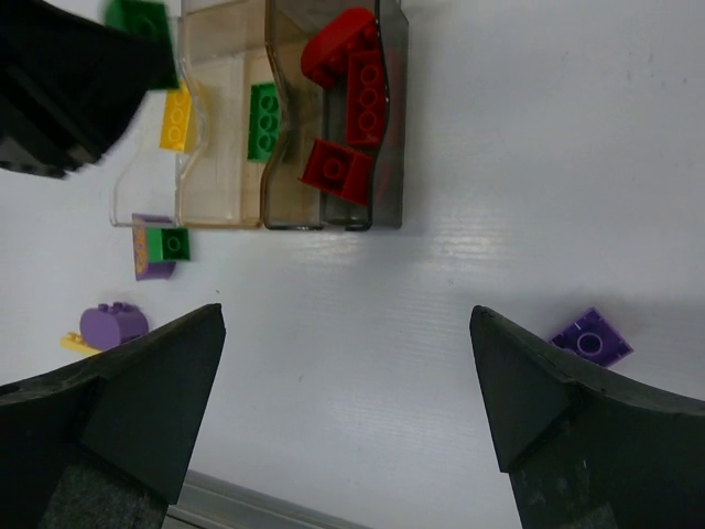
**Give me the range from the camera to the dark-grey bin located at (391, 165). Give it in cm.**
29.0

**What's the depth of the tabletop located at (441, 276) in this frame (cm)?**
30.5

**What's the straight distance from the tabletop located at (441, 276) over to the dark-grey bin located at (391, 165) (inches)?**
3.3

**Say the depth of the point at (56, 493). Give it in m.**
0.071

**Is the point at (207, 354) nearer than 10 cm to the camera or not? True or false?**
False.

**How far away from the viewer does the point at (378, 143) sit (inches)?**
10.7

